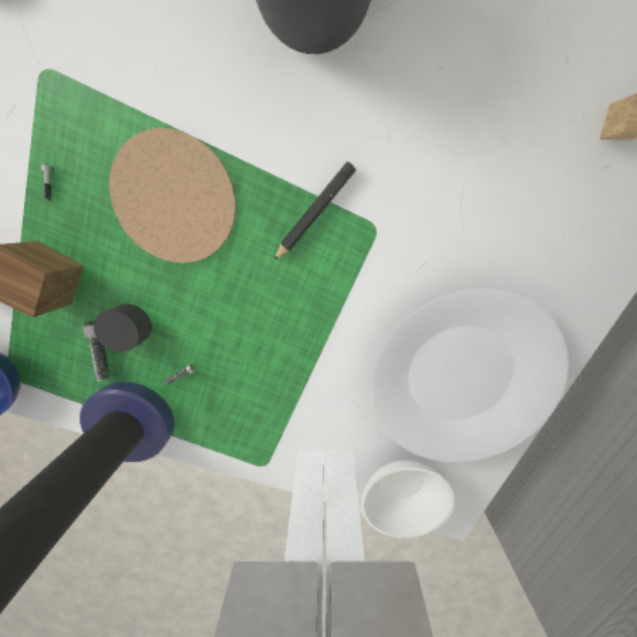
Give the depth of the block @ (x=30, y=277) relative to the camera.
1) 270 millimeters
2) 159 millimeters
1
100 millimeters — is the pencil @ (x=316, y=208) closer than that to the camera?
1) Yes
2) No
2
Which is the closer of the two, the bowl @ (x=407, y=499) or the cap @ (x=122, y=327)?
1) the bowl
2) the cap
2
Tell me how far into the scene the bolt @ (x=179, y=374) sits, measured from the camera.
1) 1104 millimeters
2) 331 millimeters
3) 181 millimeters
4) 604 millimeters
2
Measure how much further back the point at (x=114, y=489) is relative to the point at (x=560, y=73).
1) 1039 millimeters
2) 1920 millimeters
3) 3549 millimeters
1
